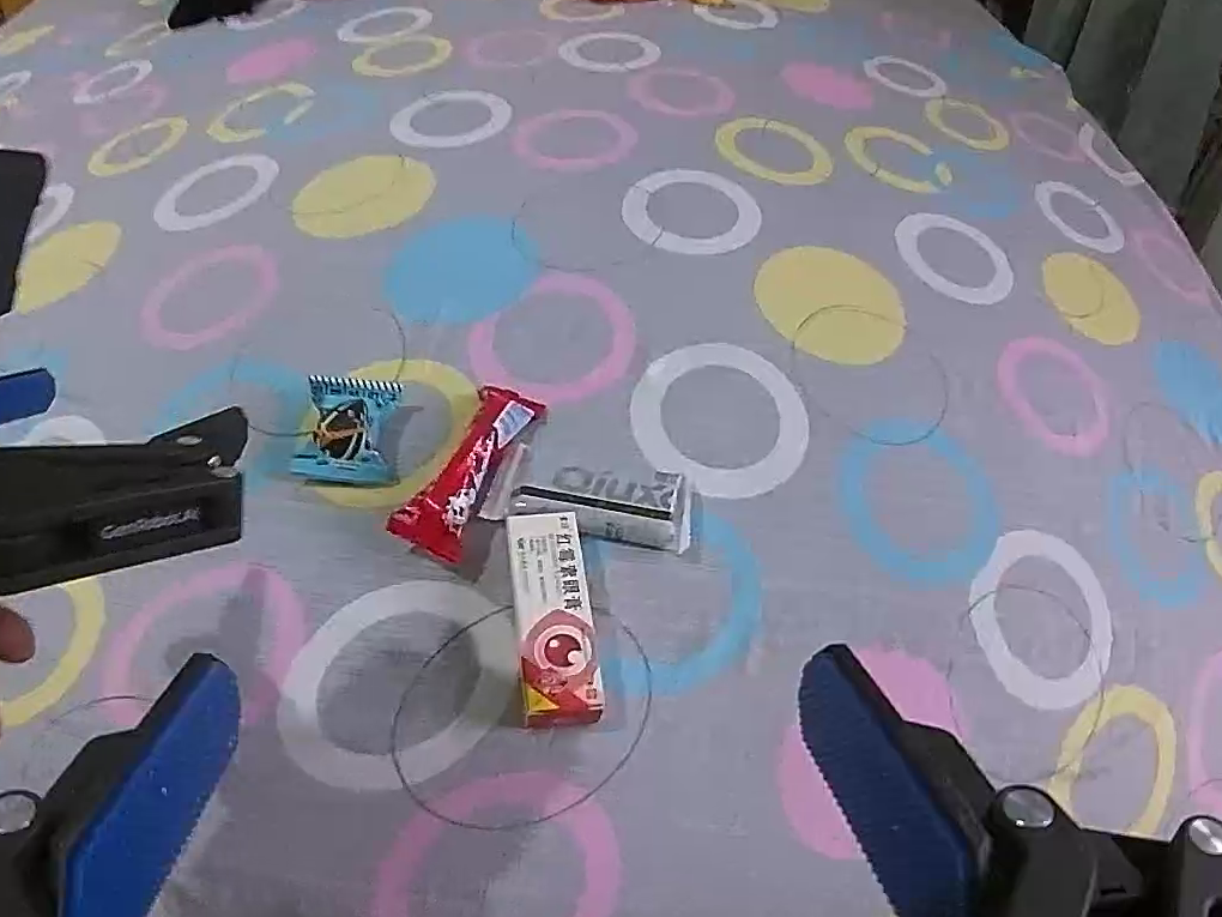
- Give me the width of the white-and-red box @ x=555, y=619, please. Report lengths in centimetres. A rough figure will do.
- 3 centimetres wide.
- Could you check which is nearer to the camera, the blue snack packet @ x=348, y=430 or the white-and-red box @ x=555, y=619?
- Should be the white-and-red box.
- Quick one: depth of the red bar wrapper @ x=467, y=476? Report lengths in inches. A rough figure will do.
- 14 inches.
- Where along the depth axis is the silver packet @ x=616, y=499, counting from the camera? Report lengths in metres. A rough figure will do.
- 0.37 metres.
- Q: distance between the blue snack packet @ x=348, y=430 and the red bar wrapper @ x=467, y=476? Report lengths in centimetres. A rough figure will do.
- Roughly 7 centimetres in a straight line.
